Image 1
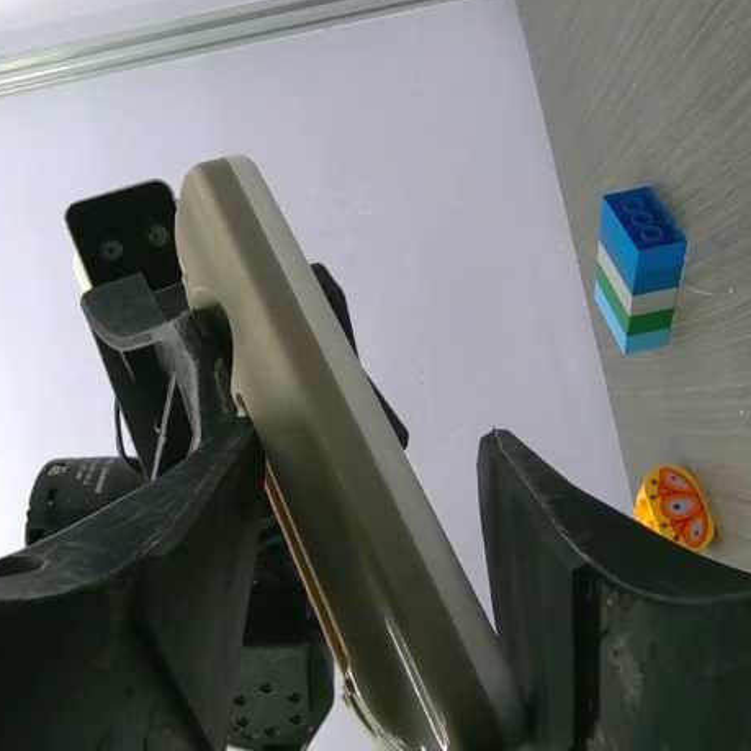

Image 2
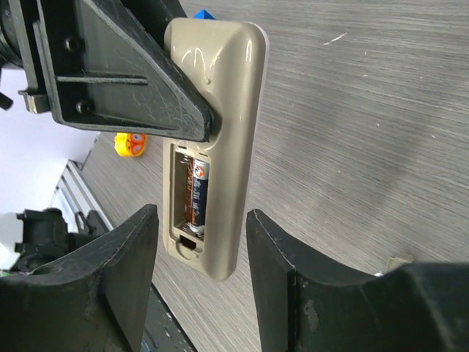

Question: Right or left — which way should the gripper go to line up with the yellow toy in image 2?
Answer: left

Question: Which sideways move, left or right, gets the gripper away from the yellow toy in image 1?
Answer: left

